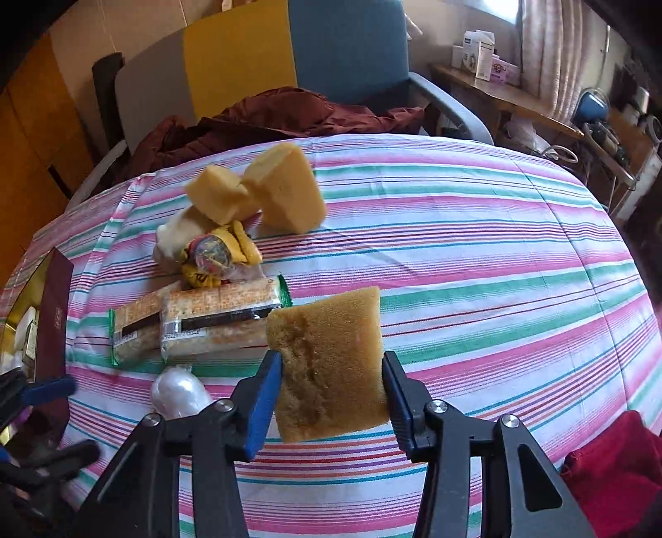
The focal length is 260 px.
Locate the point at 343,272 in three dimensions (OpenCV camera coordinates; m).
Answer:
(0.012, -0.015, 0.214)

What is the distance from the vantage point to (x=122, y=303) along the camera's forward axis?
209mm

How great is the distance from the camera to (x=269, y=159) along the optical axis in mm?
188

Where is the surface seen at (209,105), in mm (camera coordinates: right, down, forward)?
(-418, -640, 639)

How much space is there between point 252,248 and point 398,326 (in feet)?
0.418

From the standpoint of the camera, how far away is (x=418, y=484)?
122 mm

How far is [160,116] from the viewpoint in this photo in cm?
62.5

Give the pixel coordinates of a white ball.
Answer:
[177, 393]

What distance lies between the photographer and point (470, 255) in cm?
21.3

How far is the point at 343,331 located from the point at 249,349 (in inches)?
3.99

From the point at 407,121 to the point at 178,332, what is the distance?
20.99 inches

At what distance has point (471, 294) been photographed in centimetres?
19.3

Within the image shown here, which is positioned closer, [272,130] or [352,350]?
[352,350]

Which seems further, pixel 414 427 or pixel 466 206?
pixel 466 206

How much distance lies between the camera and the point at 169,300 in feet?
0.553

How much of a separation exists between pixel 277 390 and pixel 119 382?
0.187 metres

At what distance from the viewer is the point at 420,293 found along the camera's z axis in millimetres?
198

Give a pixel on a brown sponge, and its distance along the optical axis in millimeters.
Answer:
(331, 360), 110 millimeters

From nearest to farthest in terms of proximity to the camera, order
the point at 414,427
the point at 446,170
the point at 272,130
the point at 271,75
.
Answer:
1. the point at 414,427
2. the point at 446,170
3. the point at 272,130
4. the point at 271,75

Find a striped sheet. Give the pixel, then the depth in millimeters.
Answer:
[476, 257], 212 millimeters
